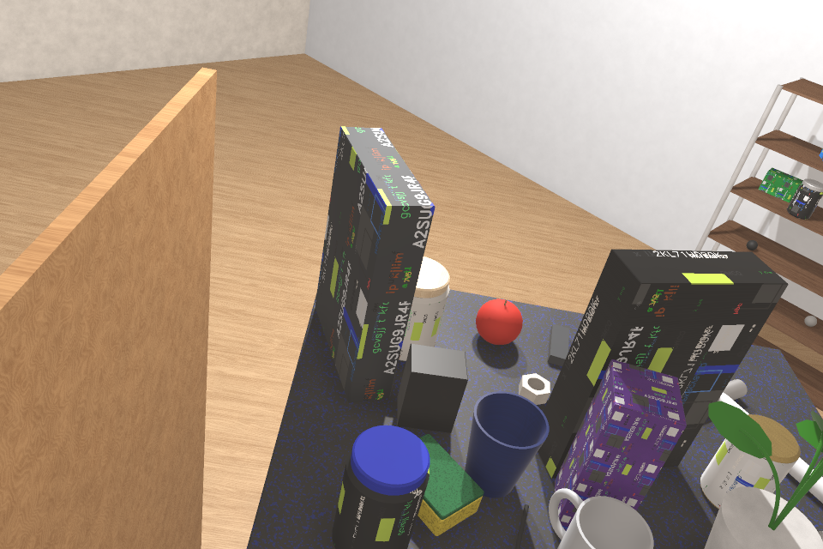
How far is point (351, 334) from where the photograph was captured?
85.1 centimetres

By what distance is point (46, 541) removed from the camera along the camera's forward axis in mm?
656

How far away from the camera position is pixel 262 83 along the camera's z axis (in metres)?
4.252

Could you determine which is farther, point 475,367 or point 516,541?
point 475,367

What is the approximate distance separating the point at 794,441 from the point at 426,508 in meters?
0.441

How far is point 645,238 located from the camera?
3450mm

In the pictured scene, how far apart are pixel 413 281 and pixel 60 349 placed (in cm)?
36.5

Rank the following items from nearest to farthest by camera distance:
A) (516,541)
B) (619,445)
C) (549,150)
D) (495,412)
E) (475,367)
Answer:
(619,445), (516,541), (495,412), (475,367), (549,150)

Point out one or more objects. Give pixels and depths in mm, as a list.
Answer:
- mug (600,524): 728 mm
- cup (507,427): 816 mm

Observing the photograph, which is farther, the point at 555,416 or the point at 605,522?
the point at 555,416

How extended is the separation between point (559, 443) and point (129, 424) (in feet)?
1.719

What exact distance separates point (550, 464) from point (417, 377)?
19.7cm

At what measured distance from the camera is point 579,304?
9.455 feet

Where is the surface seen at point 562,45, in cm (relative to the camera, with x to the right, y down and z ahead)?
(76.0, -114.7, 346.0)

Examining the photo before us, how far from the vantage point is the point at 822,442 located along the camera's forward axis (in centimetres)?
68.6

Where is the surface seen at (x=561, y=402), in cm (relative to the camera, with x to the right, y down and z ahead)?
(17.7, 15.1, 81.2)

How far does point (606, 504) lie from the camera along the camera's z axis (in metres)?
0.711

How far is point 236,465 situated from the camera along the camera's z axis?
189.4 cm
